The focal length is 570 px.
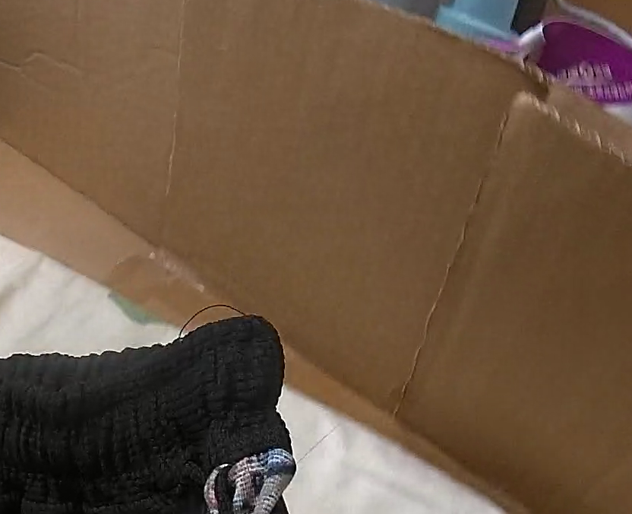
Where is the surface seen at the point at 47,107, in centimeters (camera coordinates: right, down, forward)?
(-22.4, -13.8, 43.5)

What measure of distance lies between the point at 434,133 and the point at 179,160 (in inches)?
7.11

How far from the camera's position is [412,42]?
0.246 m

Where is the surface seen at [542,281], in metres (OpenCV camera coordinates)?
(0.100, 0.007, 0.235)

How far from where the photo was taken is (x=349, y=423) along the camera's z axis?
0.296 m

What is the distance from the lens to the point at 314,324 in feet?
1.111

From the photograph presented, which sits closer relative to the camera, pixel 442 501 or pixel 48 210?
pixel 442 501

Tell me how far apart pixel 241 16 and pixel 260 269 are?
15.6 cm

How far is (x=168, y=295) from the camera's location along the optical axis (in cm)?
36.6

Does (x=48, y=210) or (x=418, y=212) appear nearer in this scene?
(x=418, y=212)

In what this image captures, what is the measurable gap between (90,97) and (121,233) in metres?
0.111

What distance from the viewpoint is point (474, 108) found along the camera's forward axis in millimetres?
240

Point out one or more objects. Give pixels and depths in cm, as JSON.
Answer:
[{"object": "waistband", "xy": [123, 398], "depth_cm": 13.7}]

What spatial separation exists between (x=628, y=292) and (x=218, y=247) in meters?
0.253

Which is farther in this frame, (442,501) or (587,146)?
(442,501)

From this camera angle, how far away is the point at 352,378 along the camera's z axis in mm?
333

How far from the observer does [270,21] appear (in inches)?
11.20

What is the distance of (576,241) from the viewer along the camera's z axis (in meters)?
0.216
